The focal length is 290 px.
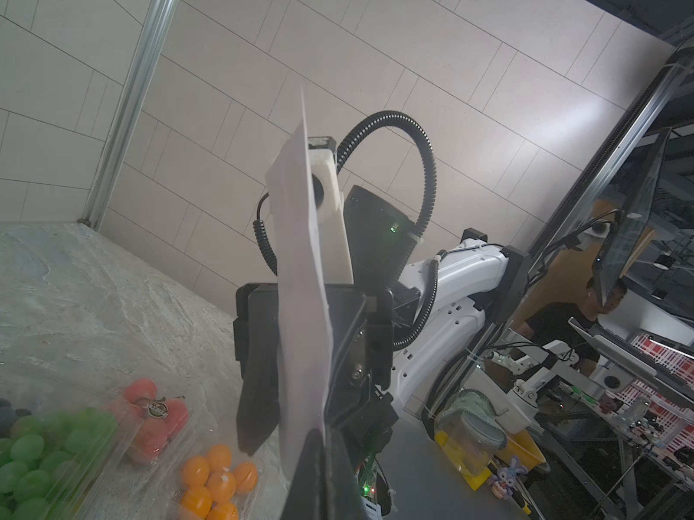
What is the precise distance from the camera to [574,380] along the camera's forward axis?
651 millimetres

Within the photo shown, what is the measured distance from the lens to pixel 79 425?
0.23 metres

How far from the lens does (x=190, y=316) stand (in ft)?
1.89

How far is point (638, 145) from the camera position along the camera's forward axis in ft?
2.06

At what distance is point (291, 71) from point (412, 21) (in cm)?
27.1

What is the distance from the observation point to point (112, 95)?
0.62m

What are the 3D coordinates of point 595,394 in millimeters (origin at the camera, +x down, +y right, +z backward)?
(260, 507, -629)

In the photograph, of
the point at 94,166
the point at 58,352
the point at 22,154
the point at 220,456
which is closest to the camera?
the point at 220,456

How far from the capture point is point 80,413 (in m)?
0.23

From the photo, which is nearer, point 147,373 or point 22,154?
point 147,373

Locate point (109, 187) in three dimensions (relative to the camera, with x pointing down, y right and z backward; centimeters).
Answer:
(-17.0, -59.4, -68.5)

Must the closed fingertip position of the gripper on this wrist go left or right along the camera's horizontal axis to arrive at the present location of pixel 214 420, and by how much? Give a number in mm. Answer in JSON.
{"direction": "left", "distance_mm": 183}

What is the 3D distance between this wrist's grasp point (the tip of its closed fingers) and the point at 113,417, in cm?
27.5

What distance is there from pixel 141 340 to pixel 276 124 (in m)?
0.51

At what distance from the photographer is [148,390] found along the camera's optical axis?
0.34 m

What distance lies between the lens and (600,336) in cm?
52.4

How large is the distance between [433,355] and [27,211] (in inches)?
32.62

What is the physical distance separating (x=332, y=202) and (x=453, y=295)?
0.25 m

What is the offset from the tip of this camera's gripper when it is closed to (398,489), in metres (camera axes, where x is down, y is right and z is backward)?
(0.307, 0.093, -0.388)

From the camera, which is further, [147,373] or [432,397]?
[432,397]

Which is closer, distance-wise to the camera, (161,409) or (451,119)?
(161,409)

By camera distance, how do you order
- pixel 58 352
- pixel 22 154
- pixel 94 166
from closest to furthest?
pixel 58 352, pixel 22 154, pixel 94 166

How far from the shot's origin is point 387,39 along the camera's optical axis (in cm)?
64.9

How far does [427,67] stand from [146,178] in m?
0.70

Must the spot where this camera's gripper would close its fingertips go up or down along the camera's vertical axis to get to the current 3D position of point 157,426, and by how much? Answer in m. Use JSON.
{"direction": "down", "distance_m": 0.121}

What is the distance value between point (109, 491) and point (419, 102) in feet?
2.55

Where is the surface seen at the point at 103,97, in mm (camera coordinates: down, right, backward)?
(-332, -533, -605)
